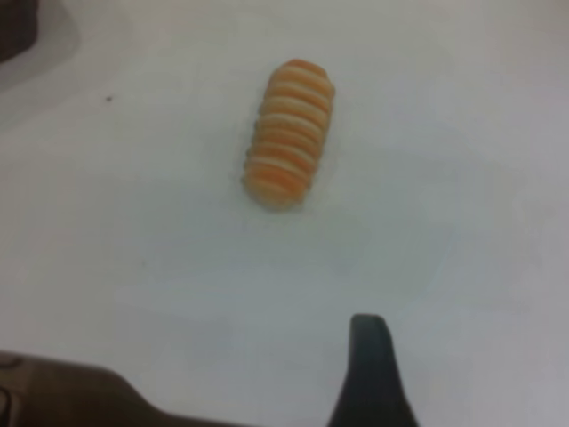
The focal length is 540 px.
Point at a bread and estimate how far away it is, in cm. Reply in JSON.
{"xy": [295, 111], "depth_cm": 46.8}
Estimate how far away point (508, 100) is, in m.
0.53
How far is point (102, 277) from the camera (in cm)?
44.5
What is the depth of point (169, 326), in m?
0.43
